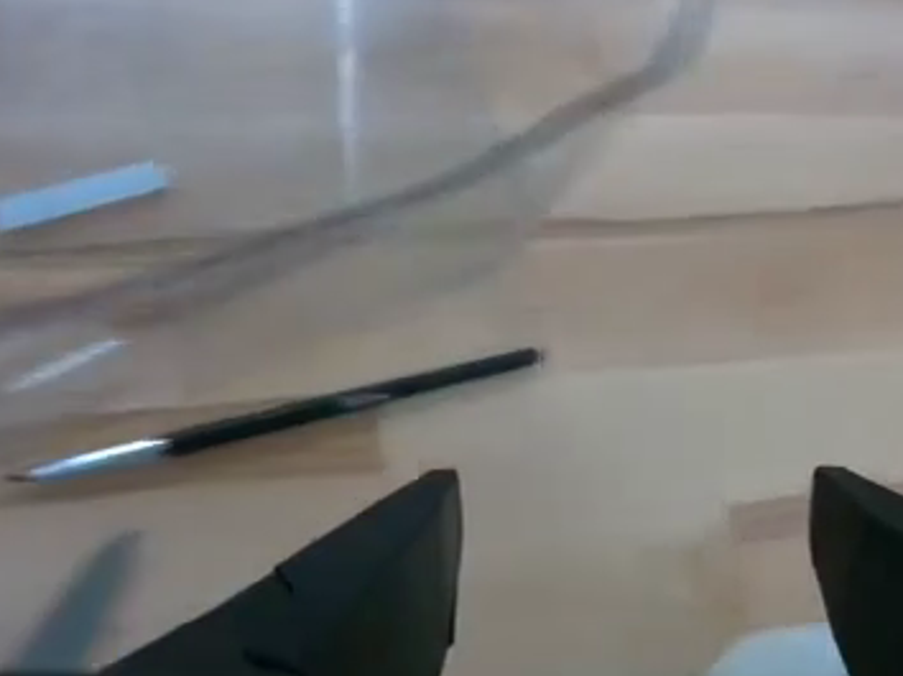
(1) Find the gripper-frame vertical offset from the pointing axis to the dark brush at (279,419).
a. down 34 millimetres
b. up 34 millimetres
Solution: a
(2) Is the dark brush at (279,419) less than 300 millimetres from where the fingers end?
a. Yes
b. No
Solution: a
